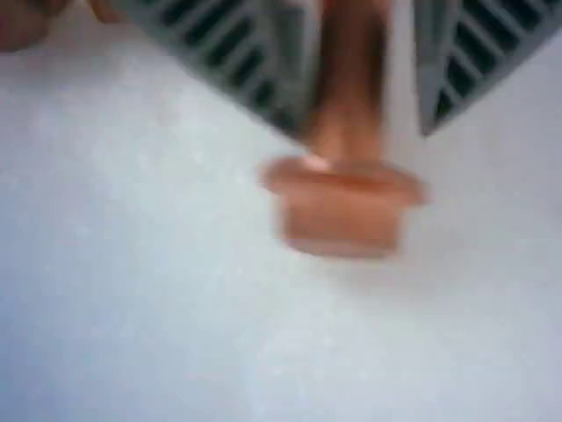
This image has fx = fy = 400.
[request] How far back from the lens is point 86,75? A rough figure will do.
[reply] I'd say 148 mm.
[request] Say the depth of point 467,340. A rough figure will do.
[reply] Approximately 159 mm.
[request] Please give distance of point 467,340 from point 86,75. A rough figure will do.
[reply] Best guess: 179 mm.
[request] what is distance of point 184,148 to the camera
A rough figure will do.
[reply] The depth is 151 mm.
[request] is point 300,352 further away than 80 mm from cam
Yes or no?
[reply] Yes
[request] Estimate the distance that separates point 491,225 and point 184,148. A rough figure will do.
[reply] It comes to 118 mm.
